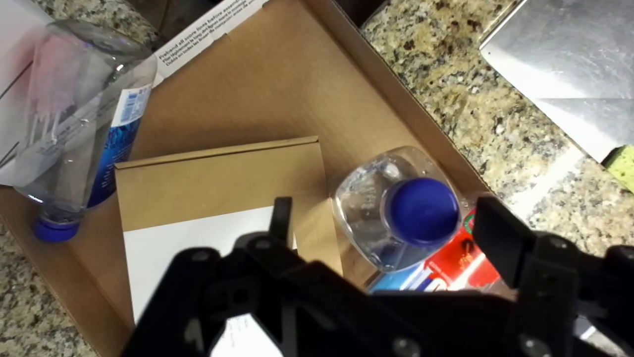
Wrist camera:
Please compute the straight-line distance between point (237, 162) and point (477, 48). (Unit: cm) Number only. 25.2
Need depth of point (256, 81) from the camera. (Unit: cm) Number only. 34.3
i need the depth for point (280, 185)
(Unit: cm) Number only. 30.5
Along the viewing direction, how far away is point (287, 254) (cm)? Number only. 11.2
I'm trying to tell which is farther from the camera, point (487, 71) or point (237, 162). point (487, 71)
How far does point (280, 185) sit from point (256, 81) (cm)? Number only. 10.8
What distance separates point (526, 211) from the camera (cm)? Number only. 33.9
